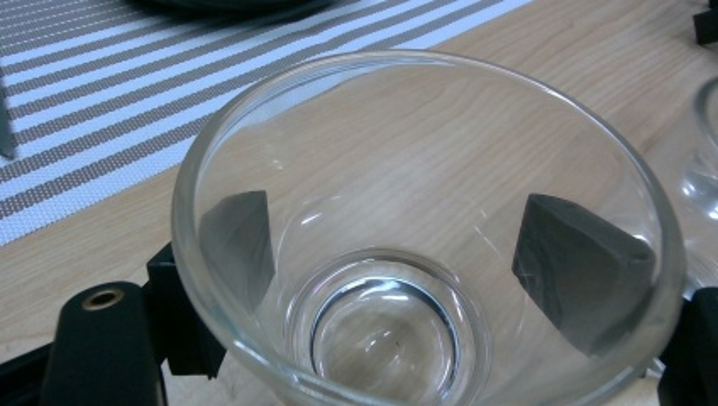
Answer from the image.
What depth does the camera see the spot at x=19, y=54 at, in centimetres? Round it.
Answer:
The spot at x=19, y=54 sits about 23cm away.
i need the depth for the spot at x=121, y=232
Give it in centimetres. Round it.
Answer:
16cm.
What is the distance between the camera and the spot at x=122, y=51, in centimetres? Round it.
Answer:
24cm.
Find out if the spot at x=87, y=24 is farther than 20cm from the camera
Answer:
yes
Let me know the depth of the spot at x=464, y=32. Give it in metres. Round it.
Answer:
0.28m, roughly.
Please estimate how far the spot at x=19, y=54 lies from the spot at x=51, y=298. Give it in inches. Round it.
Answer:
I'd say 7in.
